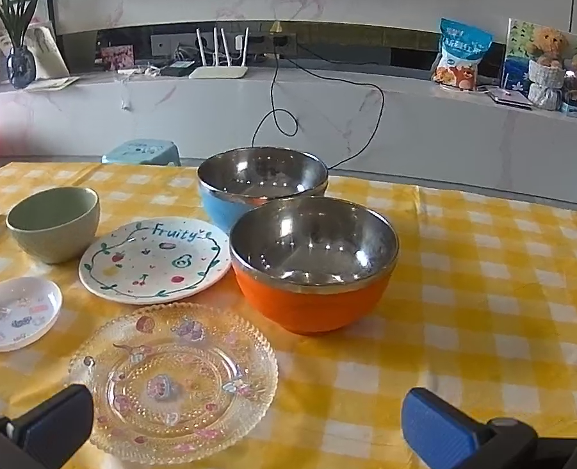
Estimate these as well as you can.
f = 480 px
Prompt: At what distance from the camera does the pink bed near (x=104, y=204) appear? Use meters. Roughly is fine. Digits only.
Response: Not in frame.

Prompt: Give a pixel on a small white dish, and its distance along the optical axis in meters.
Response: (x=12, y=314), 0.4 meters

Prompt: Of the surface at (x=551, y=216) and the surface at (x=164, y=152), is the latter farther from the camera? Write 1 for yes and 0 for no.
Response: 1

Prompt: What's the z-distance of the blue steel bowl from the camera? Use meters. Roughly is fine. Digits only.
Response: 0.5

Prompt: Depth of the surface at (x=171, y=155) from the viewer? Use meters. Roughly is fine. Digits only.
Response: 1.4

